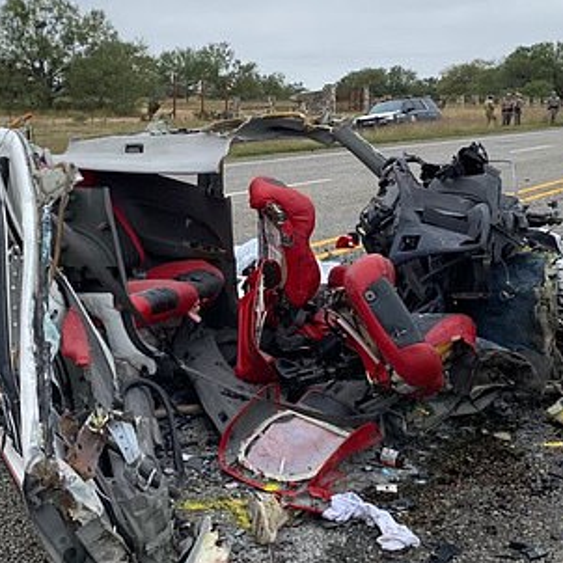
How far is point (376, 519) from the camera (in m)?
3.41
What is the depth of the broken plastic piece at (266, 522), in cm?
331.2
